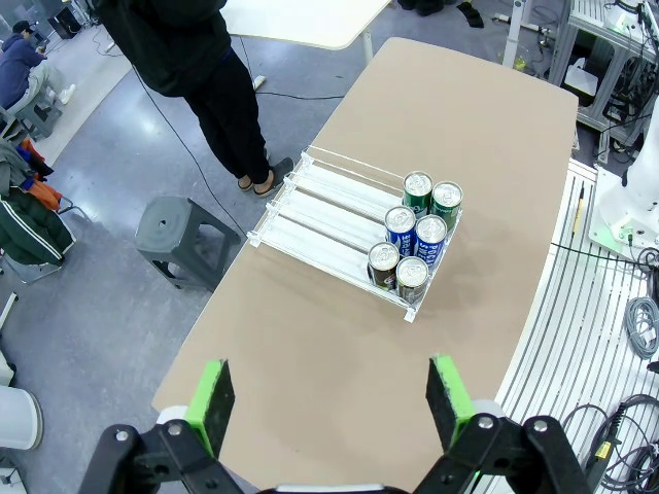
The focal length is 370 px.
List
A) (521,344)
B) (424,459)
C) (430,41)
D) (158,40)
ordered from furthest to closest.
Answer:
(430,41)
(158,40)
(521,344)
(424,459)

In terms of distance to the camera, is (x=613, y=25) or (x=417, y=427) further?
(x=613, y=25)

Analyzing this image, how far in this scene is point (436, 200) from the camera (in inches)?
23.72

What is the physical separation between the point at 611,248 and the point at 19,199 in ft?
8.434

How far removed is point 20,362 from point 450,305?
264.4 centimetres

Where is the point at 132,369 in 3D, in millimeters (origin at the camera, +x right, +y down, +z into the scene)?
(-1021, 618, 1646)

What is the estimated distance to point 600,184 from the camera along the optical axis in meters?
0.833

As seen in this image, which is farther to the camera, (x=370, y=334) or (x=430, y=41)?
(x=430, y=41)

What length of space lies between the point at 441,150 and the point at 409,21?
2.221m

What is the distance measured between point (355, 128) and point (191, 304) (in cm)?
129.6

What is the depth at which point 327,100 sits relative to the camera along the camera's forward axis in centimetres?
215.4

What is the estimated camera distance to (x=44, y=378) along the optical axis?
169.4 centimetres

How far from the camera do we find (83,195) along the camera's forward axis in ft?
7.329

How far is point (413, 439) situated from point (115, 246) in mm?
2041

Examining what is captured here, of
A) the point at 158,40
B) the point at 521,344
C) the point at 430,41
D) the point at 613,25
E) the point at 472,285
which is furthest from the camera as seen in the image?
the point at 430,41

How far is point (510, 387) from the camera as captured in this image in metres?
0.701

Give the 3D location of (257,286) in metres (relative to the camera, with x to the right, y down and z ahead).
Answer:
(-0.150, 0.076, 0.751)

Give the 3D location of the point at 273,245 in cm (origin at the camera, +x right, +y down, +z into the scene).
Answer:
(-12.2, -0.9, 77.6)

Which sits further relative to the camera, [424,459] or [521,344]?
[521,344]

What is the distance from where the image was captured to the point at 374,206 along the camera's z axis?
2.535ft

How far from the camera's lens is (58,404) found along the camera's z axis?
161.2 cm

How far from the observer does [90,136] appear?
8.271ft

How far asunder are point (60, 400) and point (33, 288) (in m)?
0.868
